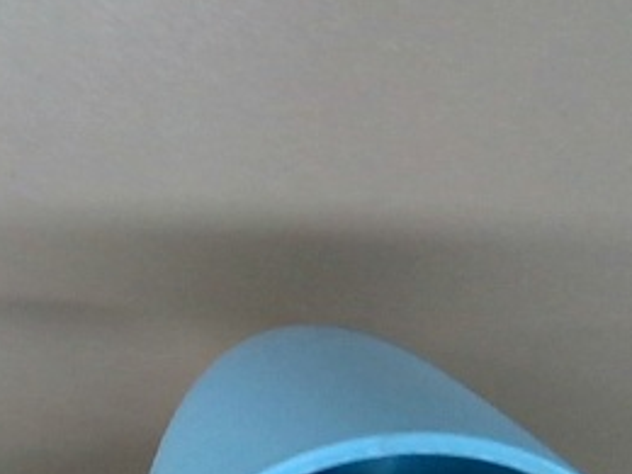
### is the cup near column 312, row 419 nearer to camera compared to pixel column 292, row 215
Yes

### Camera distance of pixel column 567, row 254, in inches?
Pixel column 567, row 254 sits about 11.4in away.

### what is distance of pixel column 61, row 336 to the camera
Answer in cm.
That's 26.9cm.

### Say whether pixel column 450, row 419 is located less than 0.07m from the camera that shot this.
No

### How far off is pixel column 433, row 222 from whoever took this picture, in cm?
28.2cm from the camera.

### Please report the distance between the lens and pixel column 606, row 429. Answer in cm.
I'd estimate 30.1cm.

